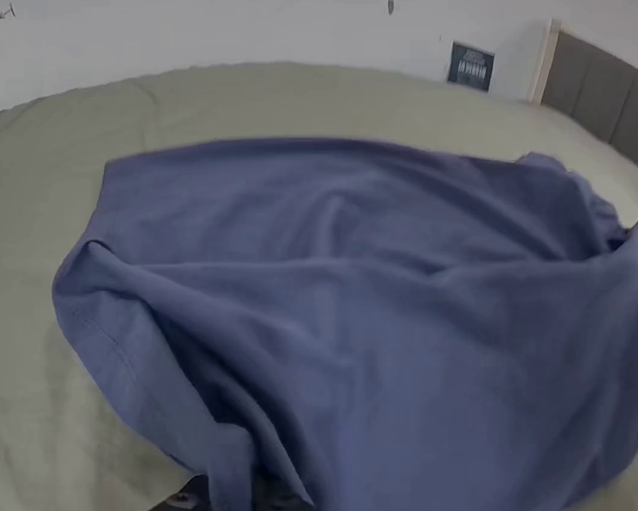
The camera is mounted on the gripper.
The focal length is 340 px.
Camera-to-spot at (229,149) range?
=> 30.1 cm
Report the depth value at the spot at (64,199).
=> 24.9 cm
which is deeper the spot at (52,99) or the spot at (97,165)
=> the spot at (52,99)
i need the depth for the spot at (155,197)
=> 25.0 cm
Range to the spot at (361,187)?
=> 27.8 cm
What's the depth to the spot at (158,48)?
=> 71.9 cm
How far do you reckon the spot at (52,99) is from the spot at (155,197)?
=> 64.3 cm
